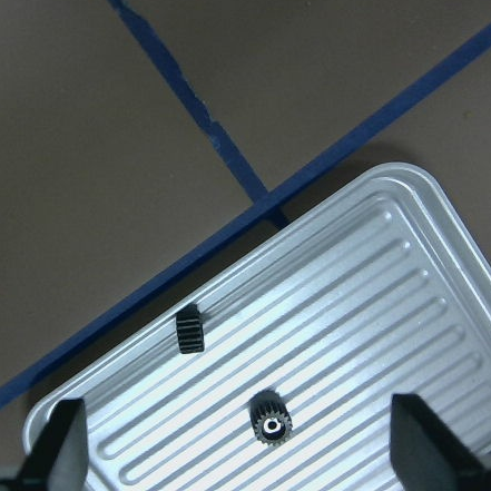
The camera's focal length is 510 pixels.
<question>The gear located at (269, 418) — how far ahead of the fingertips along the approach axis?</question>
<answer>Approx. 11.3 cm.</answer>
<question>In the image, to point at the gear located at (269, 418), up or down for the end effector?</question>
<answer>Go down.</answer>
<question>how far sideways is the gear located at (269, 418) from the tool tip</question>
<answer>Looks like 2.7 cm right.</answer>
